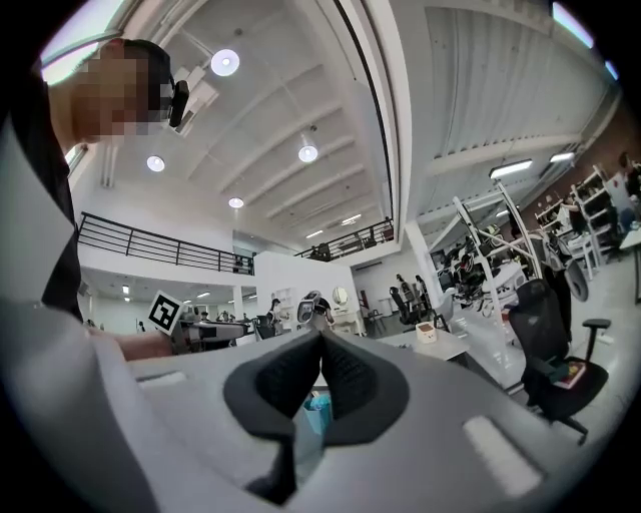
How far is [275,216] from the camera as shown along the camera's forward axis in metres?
8.05

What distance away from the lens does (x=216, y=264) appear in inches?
196.54

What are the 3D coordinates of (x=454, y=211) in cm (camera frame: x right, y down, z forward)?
(342.3, -111.5, 308.3)

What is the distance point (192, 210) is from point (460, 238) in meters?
7.76

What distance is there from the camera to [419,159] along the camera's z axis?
1417 millimetres

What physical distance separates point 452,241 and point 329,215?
7293 millimetres

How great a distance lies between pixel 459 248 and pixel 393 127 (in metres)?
1.73

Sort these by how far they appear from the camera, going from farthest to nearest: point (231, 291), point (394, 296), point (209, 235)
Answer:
point (231, 291)
point (209, 235)
point (394, 296)

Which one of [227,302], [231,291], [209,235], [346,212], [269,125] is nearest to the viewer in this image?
[269,125]

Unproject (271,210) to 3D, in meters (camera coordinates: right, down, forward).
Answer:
(-2.627, -2.353, 7.661)

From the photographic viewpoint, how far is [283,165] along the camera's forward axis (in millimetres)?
5417

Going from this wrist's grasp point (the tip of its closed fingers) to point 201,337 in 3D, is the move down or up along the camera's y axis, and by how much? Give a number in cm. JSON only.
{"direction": "down", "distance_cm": 10.1}

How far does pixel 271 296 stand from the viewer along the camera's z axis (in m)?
5.40

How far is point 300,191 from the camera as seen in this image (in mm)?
6935

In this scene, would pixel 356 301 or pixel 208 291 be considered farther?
pixel 208 291

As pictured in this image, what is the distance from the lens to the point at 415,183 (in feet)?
6.03

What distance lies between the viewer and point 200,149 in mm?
3544

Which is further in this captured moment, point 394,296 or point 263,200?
point 263,200

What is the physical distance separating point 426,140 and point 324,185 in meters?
5.84

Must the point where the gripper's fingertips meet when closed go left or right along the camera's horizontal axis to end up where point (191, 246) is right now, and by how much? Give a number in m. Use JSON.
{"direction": "left", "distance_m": 4.427}

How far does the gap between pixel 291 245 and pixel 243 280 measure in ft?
13.67

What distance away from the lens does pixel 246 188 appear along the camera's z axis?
5.97 meters

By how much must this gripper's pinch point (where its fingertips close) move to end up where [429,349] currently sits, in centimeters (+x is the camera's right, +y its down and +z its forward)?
(63.7, 49.7, 58.3)

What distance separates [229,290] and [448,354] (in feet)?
21.96

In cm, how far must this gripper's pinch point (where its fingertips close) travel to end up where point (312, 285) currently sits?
482.5

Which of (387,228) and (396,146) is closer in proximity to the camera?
(396,146)

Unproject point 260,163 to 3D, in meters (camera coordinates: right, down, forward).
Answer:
(-2.311, -3.497, 5.056)
